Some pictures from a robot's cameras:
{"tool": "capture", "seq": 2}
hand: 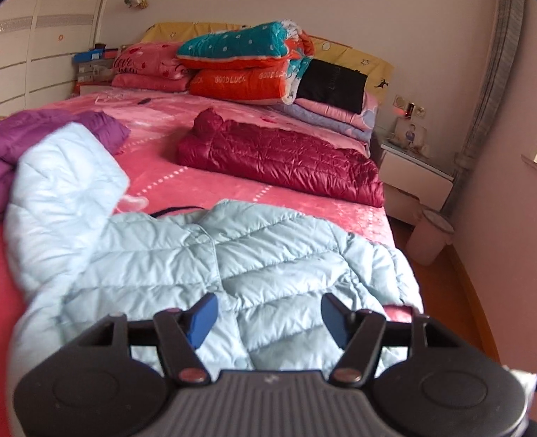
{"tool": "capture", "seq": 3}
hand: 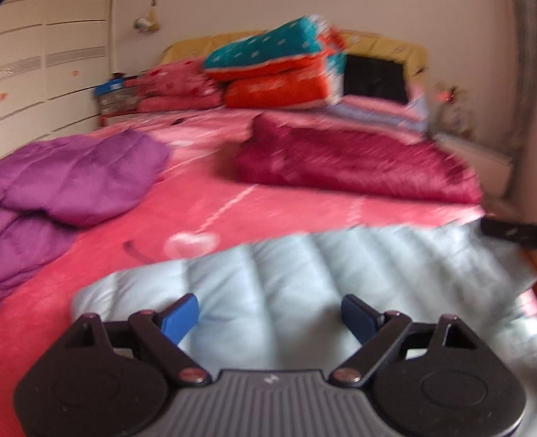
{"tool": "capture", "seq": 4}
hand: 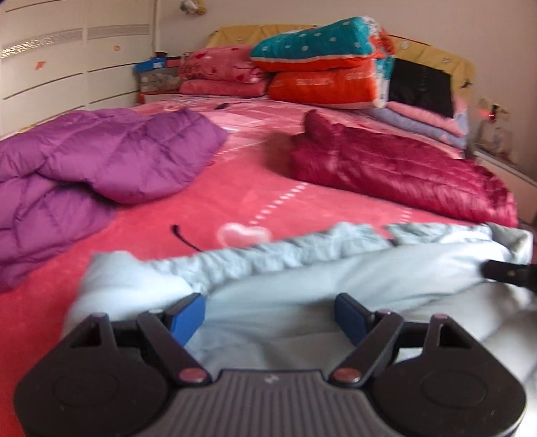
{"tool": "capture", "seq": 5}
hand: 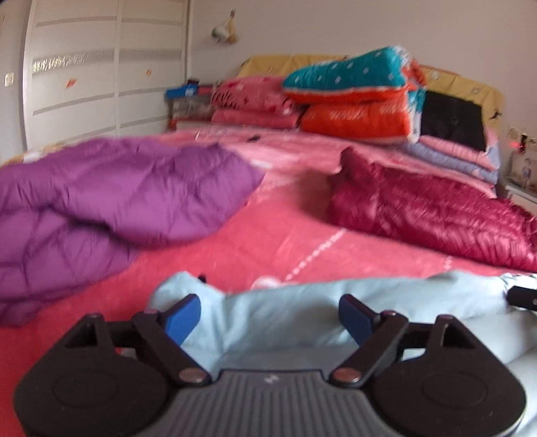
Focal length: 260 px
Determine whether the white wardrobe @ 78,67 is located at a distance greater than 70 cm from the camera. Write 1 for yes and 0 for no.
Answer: 1
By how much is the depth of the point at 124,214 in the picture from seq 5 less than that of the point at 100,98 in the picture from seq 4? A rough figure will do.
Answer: 161 cm
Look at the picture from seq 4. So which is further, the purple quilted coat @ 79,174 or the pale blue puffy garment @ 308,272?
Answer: The purple quilted coat
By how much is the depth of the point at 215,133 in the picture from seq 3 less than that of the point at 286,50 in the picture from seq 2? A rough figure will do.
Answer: 30 cm
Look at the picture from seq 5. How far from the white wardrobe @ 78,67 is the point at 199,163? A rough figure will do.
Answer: 216 cm
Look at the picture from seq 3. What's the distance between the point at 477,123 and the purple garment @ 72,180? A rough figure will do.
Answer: 207 cm
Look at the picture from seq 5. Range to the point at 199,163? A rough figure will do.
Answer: 33 cm
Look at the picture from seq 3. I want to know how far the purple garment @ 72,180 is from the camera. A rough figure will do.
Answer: 25 cm
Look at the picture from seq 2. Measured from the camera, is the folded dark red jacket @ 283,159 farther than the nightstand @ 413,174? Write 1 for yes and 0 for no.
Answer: 0
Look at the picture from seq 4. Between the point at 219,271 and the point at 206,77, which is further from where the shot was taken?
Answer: The point at 206,77
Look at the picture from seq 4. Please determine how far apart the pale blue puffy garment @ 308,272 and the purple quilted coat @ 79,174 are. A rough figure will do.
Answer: 24 cm
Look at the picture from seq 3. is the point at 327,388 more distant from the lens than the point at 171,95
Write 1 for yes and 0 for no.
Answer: 0
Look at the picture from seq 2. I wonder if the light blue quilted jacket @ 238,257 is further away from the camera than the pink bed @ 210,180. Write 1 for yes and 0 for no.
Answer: 0
